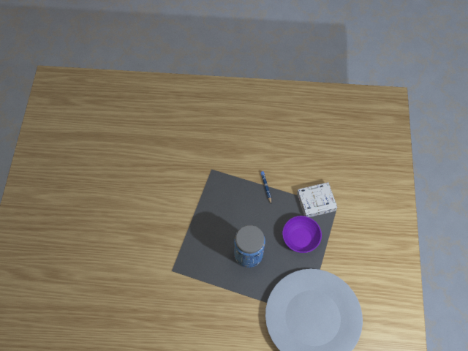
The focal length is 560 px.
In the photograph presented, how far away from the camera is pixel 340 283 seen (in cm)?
148.8

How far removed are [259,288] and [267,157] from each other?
395 mm

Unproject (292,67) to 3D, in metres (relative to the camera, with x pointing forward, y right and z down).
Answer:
(2.544, 0.262, -0.487)

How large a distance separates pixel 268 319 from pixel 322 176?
1.480 ft

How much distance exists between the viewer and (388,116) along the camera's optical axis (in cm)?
173.5

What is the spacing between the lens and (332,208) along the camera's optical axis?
157.3 centimetres

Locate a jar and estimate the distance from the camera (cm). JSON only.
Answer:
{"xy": [248, 246], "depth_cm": 141.5}

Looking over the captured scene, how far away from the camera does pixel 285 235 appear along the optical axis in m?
1.55

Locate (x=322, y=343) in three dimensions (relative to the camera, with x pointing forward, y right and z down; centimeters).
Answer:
(143.8, 22.7, 42.8)

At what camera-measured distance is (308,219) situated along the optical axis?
1556 mm

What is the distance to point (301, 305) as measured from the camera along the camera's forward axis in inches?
58.23

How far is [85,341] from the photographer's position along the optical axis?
1442 mm

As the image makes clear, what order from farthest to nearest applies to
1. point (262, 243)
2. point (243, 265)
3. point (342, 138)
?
1. point (342, 138)
2. point (243, 265)
3. point (262, 243)

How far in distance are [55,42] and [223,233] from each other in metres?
1.51

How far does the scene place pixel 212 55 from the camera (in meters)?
2.57

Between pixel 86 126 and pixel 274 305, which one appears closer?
pixel 274 305

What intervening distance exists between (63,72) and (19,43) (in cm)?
95.3

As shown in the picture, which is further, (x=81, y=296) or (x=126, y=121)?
(x=126, y=121)

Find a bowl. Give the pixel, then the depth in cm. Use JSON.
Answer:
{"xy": [302, 234], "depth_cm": 156.4}
